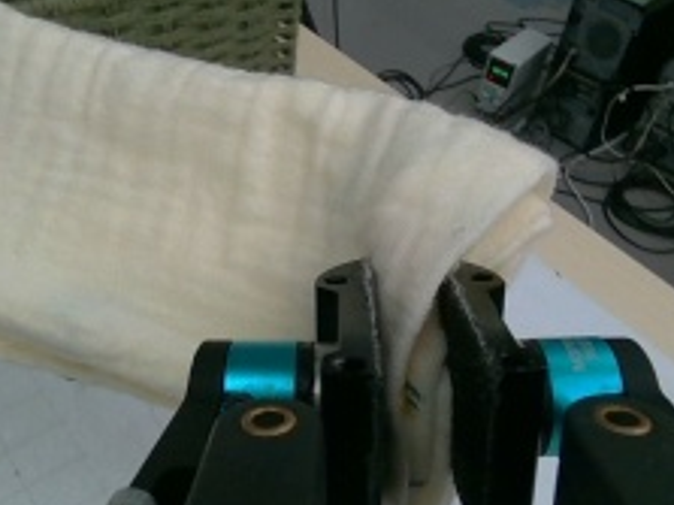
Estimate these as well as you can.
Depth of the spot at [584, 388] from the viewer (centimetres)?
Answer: About 7.5 centimetres.
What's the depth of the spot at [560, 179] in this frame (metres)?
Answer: That's 1.554 metres.
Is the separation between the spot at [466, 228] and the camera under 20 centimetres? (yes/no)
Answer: yes
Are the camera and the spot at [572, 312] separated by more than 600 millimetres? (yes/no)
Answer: no
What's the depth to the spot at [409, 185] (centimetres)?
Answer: It's 11.4 centimetres away.
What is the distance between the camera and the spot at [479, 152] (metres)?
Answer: About 0.118 metres.
